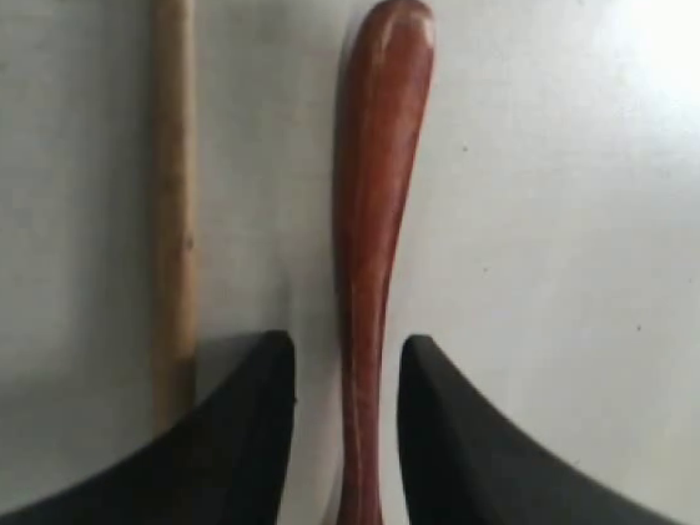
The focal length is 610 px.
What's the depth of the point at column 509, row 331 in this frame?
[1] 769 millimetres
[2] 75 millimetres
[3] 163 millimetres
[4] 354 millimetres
3
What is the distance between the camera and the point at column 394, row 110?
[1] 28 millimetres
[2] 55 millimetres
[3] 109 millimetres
3
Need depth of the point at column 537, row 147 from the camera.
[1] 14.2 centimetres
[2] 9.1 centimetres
1
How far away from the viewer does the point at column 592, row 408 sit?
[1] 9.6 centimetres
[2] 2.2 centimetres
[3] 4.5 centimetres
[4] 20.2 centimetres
4
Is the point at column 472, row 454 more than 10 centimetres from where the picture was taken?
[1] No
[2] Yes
1
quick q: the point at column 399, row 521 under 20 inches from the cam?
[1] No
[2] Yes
2
